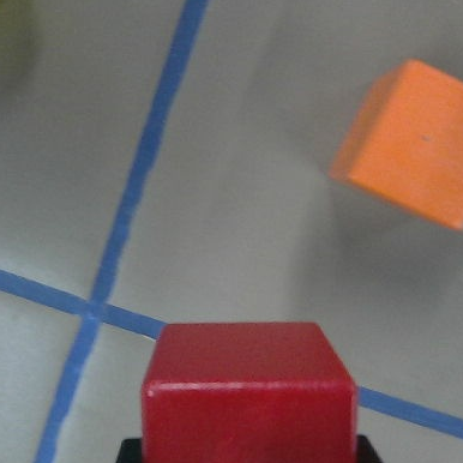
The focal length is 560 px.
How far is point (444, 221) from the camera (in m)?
0.212
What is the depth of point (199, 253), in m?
0.267
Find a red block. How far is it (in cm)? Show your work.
Location: (251, 403)
Edge pixels: (143, 438), (355, 438)
Span in the image = 355 - 143 = 212 px
True span ≈ 5.0 cm
Distance from the camera = focal length * true span / span in the image = 560 * 5.0 / 212 = 13.2 cm
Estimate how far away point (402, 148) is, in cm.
20.7
